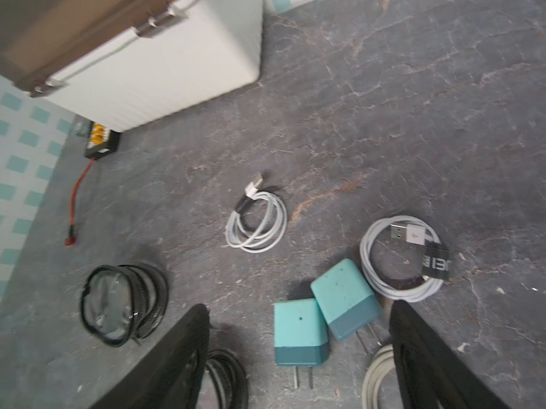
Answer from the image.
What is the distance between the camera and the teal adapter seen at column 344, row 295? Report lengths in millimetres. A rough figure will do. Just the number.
195

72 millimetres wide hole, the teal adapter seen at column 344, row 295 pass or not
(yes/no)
Yes.

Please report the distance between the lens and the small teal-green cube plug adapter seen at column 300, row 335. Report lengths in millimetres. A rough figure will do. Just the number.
200

